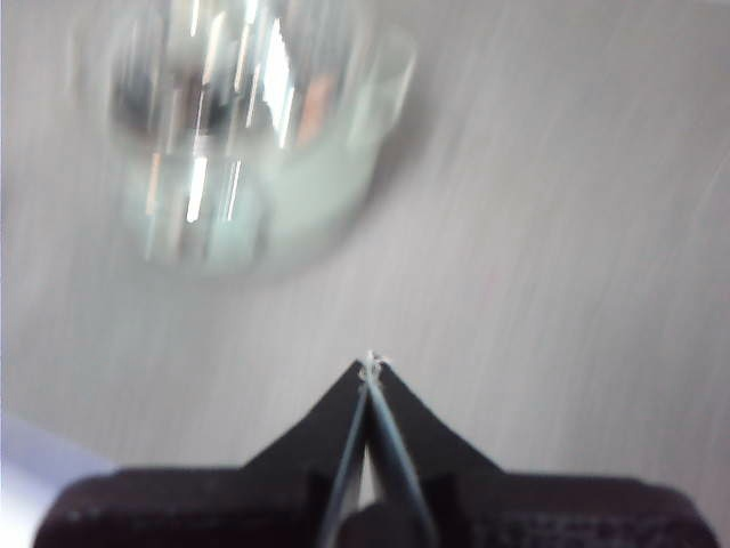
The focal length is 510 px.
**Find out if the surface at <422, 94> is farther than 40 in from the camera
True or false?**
false

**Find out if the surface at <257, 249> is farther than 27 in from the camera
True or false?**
false

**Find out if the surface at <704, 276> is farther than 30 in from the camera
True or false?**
false

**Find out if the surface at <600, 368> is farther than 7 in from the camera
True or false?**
true

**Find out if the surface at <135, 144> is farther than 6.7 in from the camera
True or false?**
true

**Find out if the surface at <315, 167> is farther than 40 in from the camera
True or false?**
false

